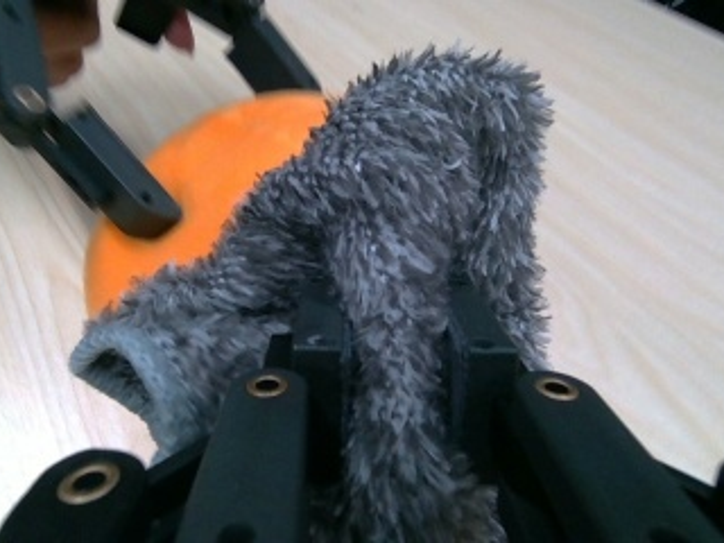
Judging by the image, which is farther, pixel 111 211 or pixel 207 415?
pixel 111 211

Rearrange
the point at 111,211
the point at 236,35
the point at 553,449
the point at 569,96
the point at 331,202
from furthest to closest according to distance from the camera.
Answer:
1. the point at 569,96
2. the point at 236,35
3. the point at 111,211
4. the point at 331,202
5. the point at 553,449

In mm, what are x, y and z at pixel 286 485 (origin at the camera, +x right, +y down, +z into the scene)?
(-8, 23, 52)

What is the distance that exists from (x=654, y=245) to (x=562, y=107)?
0.12m

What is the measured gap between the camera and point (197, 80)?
0.975 feet

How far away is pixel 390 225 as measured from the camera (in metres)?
0.09

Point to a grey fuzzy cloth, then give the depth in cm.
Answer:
(399, 191), 8.4 cm

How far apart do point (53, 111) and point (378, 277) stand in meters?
0.10

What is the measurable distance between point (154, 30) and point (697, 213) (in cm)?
28.9

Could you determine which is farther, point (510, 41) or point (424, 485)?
point (510, 41)

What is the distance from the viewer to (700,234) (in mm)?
272

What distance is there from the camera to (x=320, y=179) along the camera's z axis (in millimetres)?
86

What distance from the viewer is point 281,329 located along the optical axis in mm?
93

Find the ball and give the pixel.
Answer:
(229,141)

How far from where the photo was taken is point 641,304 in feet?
0.77

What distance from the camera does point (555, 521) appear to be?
0.06m

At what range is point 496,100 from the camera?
0.09 metres

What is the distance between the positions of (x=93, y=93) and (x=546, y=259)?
26.6 cm

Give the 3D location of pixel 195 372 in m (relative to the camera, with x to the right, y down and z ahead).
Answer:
(-0.031, 0.018, 0.088)
